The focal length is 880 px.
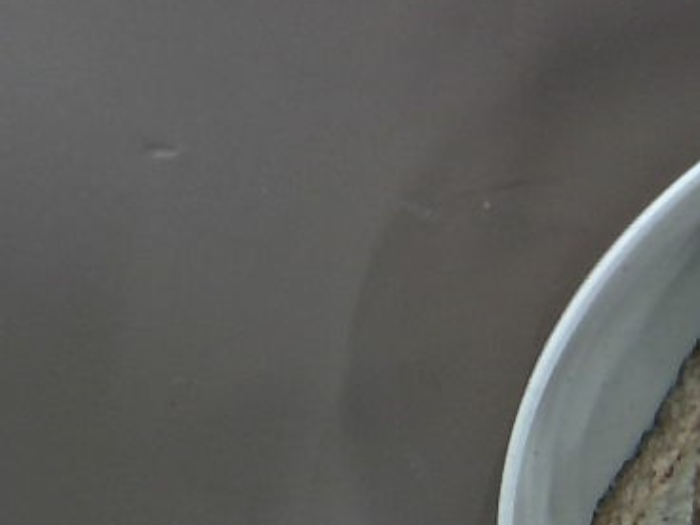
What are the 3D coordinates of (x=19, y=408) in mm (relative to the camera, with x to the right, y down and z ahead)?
(-71, 31, 183)

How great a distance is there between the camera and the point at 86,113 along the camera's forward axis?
172 millimetres

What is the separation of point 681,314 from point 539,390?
39 mm

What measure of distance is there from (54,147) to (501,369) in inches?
4.12

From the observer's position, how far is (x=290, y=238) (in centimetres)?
18.2

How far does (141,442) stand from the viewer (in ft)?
0.617

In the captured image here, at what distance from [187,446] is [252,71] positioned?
0.081 meters

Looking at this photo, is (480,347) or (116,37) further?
(480,347)

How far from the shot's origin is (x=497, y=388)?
195 millimetres

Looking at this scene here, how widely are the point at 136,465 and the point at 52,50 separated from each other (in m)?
0.089

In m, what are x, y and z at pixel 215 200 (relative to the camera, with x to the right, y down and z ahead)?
(-0.027, -0.013, 0.179)

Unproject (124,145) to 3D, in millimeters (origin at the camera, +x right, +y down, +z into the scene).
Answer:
(-45, -23, 174)

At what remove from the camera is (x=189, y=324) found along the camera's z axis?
0.184 metres

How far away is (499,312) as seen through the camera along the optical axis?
0.191 metres

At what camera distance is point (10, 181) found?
0.567 ft

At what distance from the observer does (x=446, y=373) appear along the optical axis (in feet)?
0.631

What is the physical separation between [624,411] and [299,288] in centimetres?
7.6

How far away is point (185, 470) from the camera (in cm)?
19.1

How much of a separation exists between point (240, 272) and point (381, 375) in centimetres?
3.8
